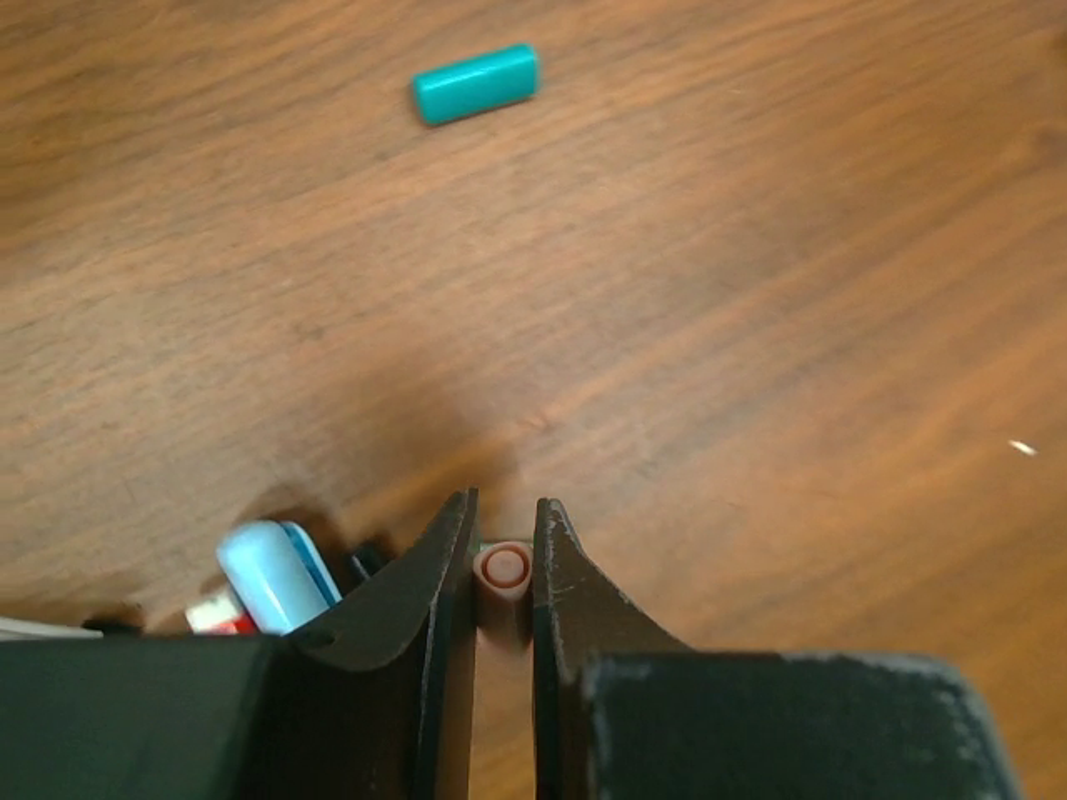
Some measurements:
how far is the small salmon-pink plastic cap at (x=504, y=572) from the short teal plastic cap at (x=477, y=84) in real life
Report lengths in centimetres. Just the number.

11.6

Report the longest visible dimension of the short teal plastic cap at (x=477, y=84). Report lengths in centimetres. Just the number.

3.3

Seen from the camera, which is farther off, the small salmon-pink plastic cap at (x=504, y=572) or the stubby light-blue plastic cap at (x=275, y=575)?

stubby light-blue plastic cap

